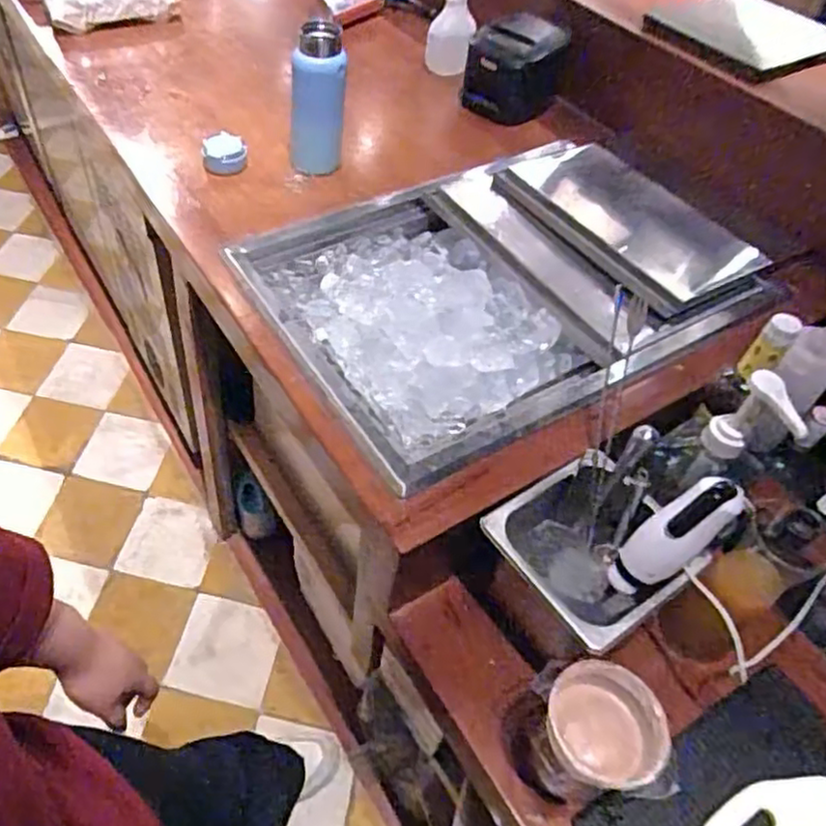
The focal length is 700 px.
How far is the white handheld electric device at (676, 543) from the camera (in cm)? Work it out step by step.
Edge pixels: (614, 590), (737, 485)
Physical span ≈ 15.2 cm
Span in pixels = √((737 - 614)² + (590 - 485)²) = 162 px
Distance from the camera = focal length · physical span / span in pixels = 700 · 15.2 / 162 = 65.7 cm
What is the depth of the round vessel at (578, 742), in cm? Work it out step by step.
Edge pixels: (502, 734), (671, 734)
Physical span ≈ 15.6 cm
Span in pixels = 671 - 502 = 169 px
Distance from the camera = focal length · physical span / span in pixels = 700 · 15.6 / 169 = 64.6 cm
